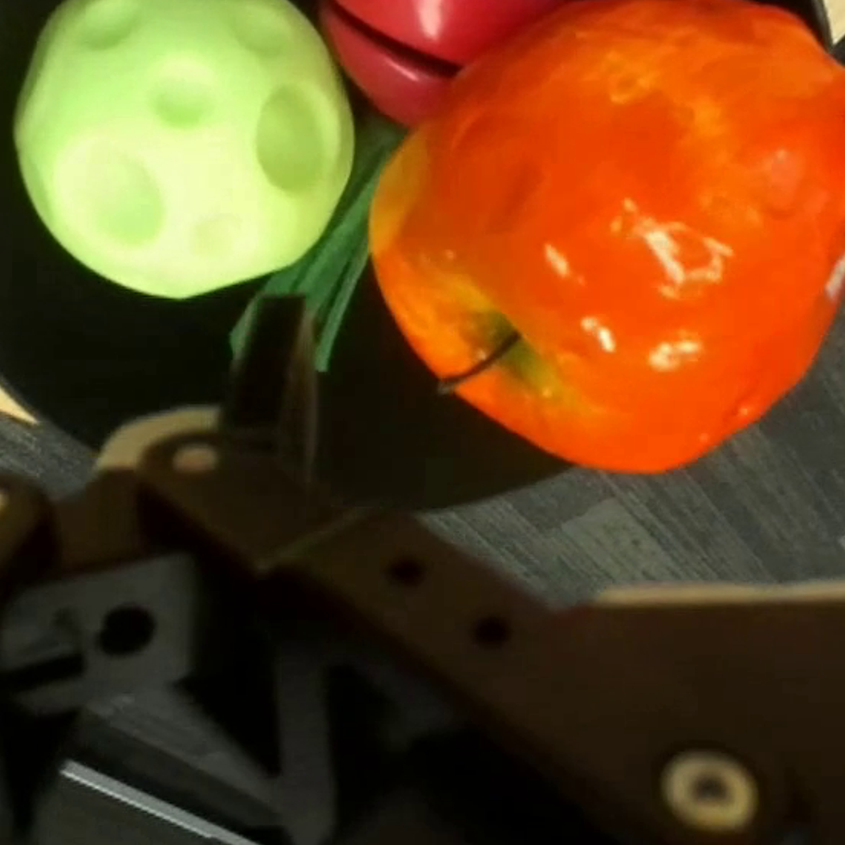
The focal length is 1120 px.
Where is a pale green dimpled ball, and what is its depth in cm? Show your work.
Location: (185, 130)
Opposite edges: (21, 171), (341, 82)
Size in the image = sqrt((341 - 21)**2 + (171 - 82)**2) = 332 px
True size ~ 7.0 cm
Distance from the camera = focal length * true size / size in the image = 1120 * 7.0 / 332 = 23.6 cm
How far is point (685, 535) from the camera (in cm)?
151.6
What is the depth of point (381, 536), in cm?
9.1
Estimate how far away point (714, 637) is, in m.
0.088
